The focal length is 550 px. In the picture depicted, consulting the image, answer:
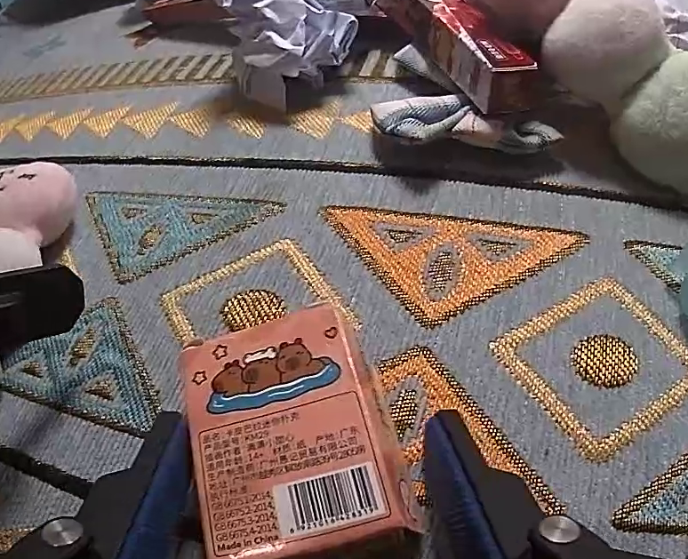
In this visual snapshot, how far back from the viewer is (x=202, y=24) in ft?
0.971

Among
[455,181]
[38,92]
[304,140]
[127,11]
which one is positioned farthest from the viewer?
[127,11]

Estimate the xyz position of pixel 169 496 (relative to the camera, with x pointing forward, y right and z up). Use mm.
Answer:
(95, -33, -41)

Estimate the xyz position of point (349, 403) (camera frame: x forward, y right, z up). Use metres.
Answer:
(0.110, 0.001, -0.025)

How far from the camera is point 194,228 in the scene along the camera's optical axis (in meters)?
0.181

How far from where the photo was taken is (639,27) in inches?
6.03

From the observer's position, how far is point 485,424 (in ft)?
0.412

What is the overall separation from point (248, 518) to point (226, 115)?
176mm

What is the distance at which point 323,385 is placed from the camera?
11.3 centimetres

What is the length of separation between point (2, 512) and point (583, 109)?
0.805ft

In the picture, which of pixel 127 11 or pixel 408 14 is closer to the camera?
pixel 408 14

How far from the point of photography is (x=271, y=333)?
0.124 m

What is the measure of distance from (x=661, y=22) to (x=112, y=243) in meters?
0.212

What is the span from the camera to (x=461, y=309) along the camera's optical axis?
148mm

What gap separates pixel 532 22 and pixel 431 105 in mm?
49

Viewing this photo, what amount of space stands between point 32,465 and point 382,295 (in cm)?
11.2

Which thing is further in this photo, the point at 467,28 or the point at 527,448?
the point at 467,28

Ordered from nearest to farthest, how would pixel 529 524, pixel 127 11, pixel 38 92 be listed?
pixel 529 524
pixel 38 92
pixel 127 11

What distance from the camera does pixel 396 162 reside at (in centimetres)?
19.0

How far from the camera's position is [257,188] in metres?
0.190

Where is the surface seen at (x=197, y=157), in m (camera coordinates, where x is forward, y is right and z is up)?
(0.208, -0.057, 0.048)

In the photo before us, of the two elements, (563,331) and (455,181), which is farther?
(455,181)

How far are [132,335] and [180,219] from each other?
0.048 metres
